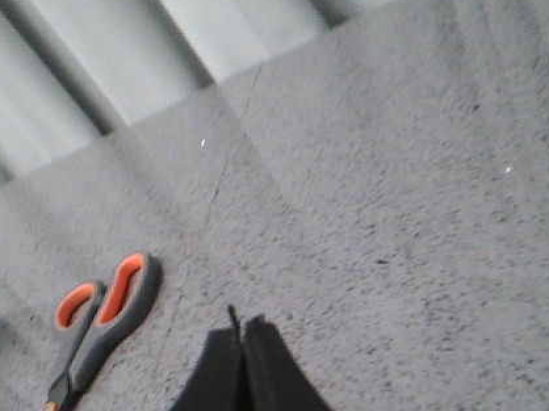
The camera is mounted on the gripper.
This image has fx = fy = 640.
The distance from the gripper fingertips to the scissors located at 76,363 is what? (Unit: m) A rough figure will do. ~0.26 m.
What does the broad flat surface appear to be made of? It appears to be made of stone or a stone-like material.
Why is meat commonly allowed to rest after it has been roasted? Resting allows the juices to redistribute, so that the meat stays moist when it is carved.
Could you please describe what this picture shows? The picture shows a pair of scissors with grey and orange handles lying on a speckled grey surface, with dark gripper tips visible at the bottom edge.
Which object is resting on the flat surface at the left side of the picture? A pair of scissors
